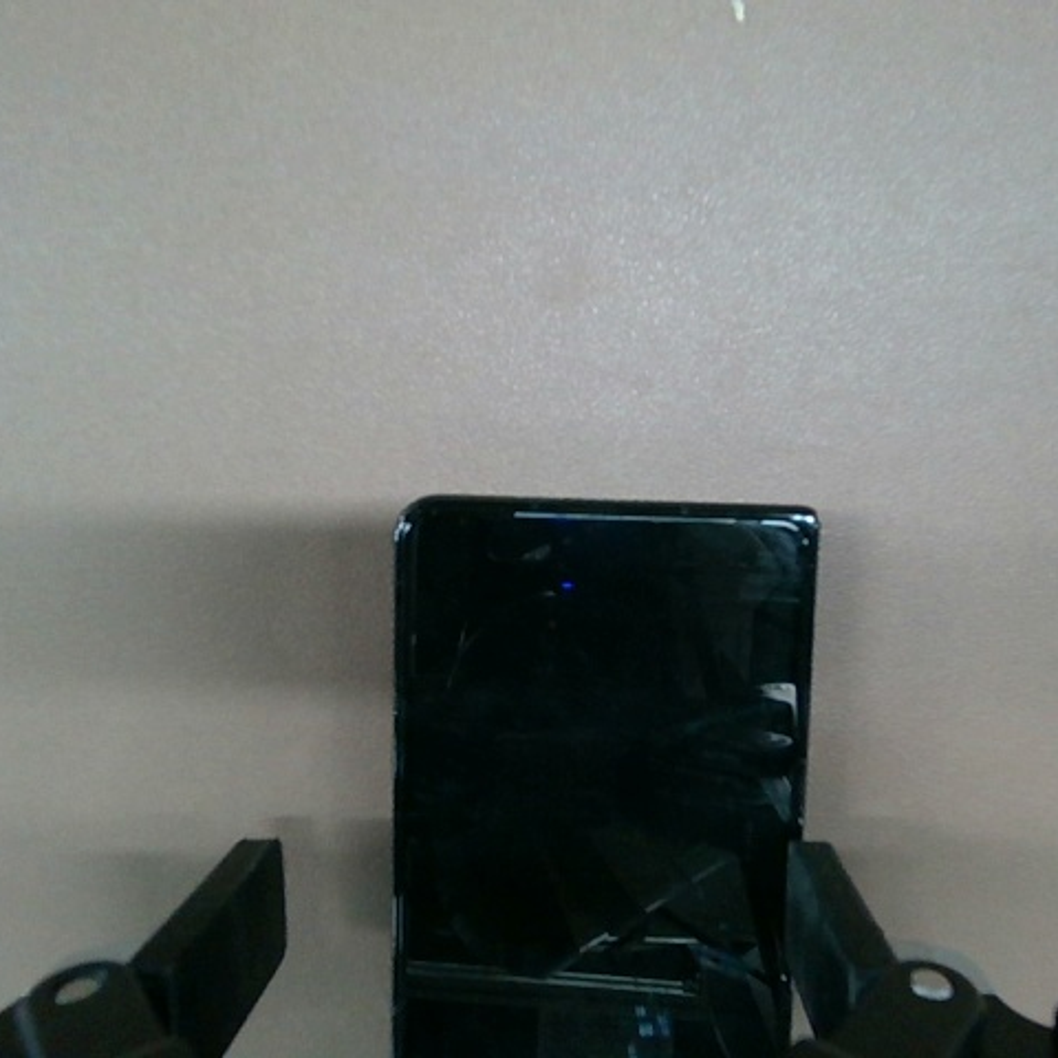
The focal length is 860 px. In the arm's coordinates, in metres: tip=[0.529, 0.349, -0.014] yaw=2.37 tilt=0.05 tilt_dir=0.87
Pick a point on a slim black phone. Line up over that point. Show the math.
Slim black phone: pixel (600, 732)
Spot straight below the gripper: (537, 861)
Offset right in the picture ≈ 0.013 m
Offset up in the picture ≈ 0.032 m
Picture right, in the arm's axes = (cos(yaw), sin(yaw)) = (cos(2.37), sin(2.37)) = (-0.717, 0.697)
Picture up, in the arm's axes = (-sin(yaw), cos(yaw)) = (-0.697, -0.717)
Move = offset right × picture right + offset up × picture up = 0.013 × (-0.717, 0.697) + 0.032 × (-0.697, -0.717) = (-0.032, -0.014) m
New position = tip + move = (0.529, 0.349) + (-0.032, -0.014) = (0.497, 0.335) m
Length of the move = √((-0.032)² + (-0.014)²) = 0.035 m
Lined up to begin with (within 0.02 m)? 0.035 ≥ 0.02, so no
